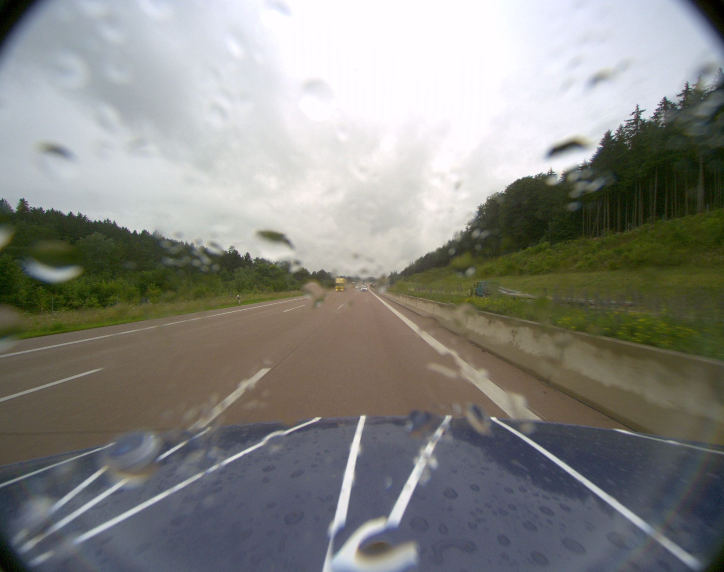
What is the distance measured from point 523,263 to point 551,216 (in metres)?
27.7

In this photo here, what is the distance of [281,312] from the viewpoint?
17.5m

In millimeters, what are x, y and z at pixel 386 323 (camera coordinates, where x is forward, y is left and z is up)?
(11061, -1031, -1511)

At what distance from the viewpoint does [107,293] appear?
28971mm

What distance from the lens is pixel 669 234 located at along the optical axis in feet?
102

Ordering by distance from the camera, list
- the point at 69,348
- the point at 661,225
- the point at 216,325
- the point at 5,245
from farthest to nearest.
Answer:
the point at 5,245, the point at 661,225, the point at 216,325, the point at 69,348

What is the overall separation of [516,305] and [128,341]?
12.7 meters

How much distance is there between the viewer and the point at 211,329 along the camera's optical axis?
11071 millimetres

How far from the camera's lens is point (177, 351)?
23.2ft

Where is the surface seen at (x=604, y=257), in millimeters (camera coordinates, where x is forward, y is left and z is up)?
(36179, -34263, 4426)

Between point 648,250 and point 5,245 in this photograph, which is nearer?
point 648,250

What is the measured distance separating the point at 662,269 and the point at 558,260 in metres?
18.7

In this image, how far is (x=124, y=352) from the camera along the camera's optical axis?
23.6 ft

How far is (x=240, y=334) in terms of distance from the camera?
9.46 m

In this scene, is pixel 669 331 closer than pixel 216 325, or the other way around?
pixel 669 331

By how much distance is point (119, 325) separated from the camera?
12.6 metres

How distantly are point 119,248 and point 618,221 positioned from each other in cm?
13716

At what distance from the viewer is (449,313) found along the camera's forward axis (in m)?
8.71

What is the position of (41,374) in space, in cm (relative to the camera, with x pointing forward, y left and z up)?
(541, 685, -183)

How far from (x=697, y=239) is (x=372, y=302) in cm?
3802

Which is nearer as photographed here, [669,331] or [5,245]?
[669,331]

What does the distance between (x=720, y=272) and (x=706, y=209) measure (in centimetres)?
2770

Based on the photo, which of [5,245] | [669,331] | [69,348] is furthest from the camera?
[5,245]
